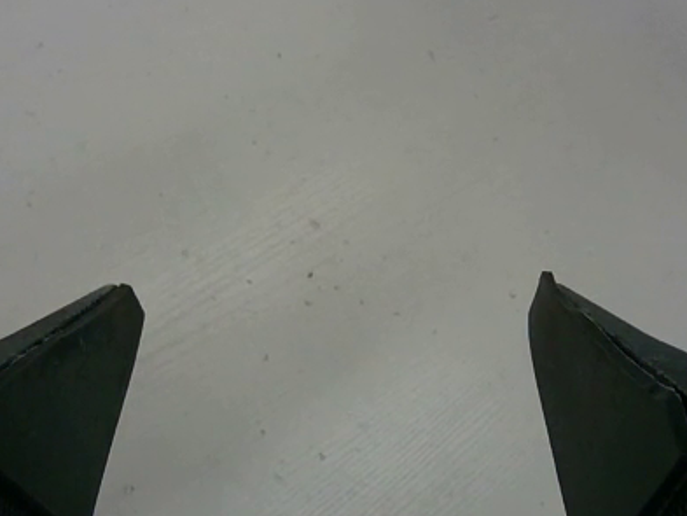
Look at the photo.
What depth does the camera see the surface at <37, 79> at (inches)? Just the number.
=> 13.9
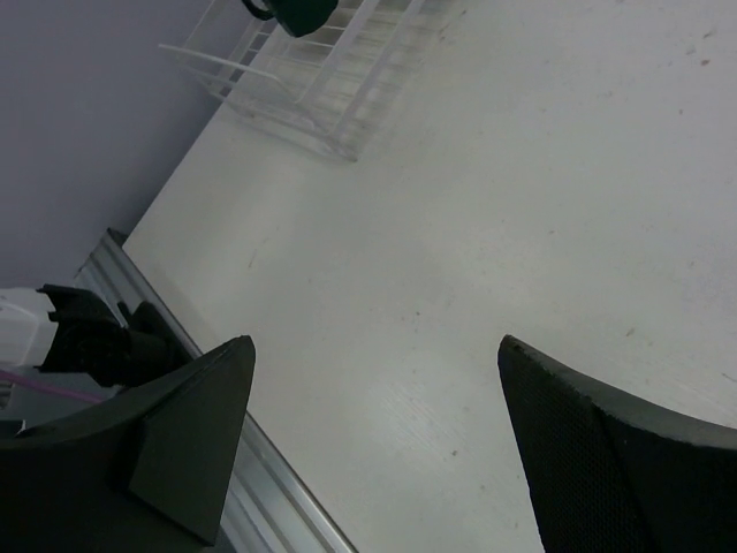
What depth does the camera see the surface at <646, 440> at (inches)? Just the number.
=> 2.6
